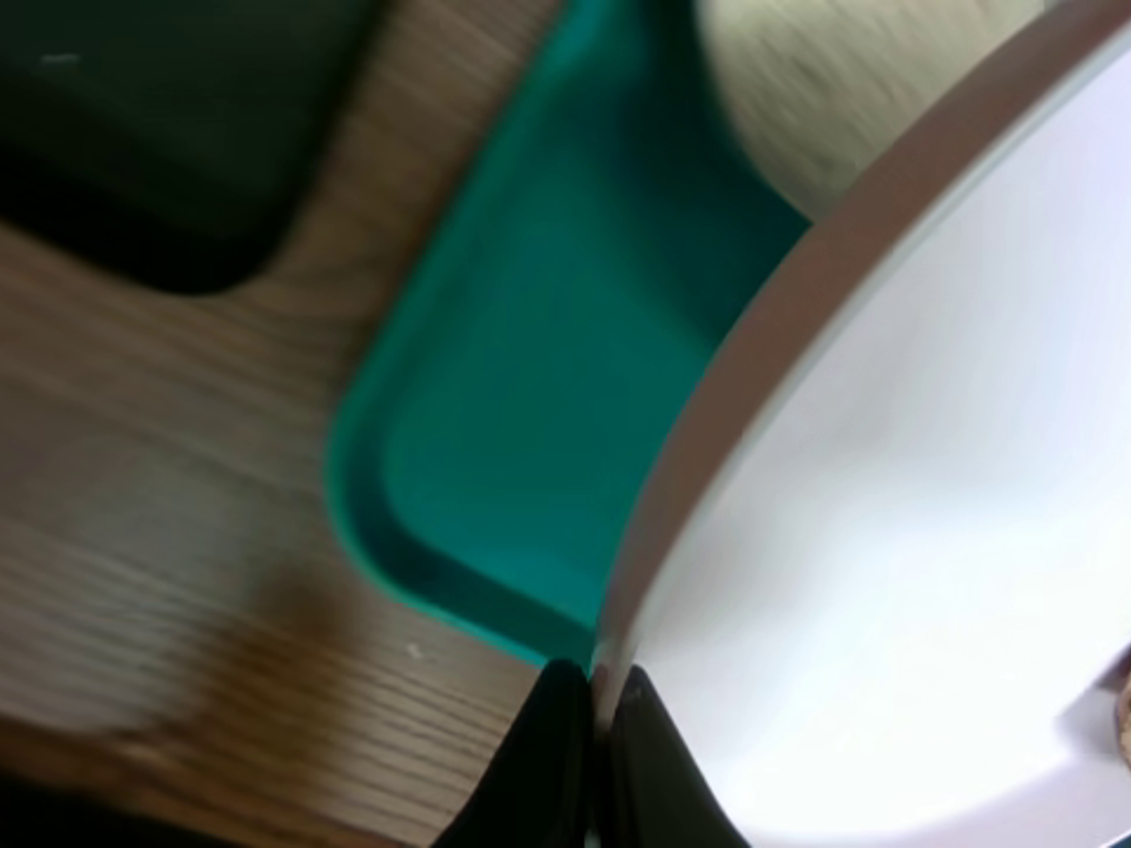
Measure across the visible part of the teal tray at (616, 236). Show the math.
Physical span ≈ 18.3 cm
Opposite edges: (427, 608), (701, 60)
Span in pixels = sqrt((701 - 427)^2 + (608 - 60)^2) = 613 px
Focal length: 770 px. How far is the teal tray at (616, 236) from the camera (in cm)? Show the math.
Distance from the camera = focal length * physical span / span in pixels = 770 * 18.3 / 613 = 23.0 cm
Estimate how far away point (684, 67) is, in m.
0.216
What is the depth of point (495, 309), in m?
0.225
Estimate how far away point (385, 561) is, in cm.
23.8
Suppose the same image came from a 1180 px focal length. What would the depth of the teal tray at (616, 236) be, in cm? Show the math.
Distance from the camera = focal length * physical span / span in pixels = 1180 * 18.3 / 613 = 35.2 cm
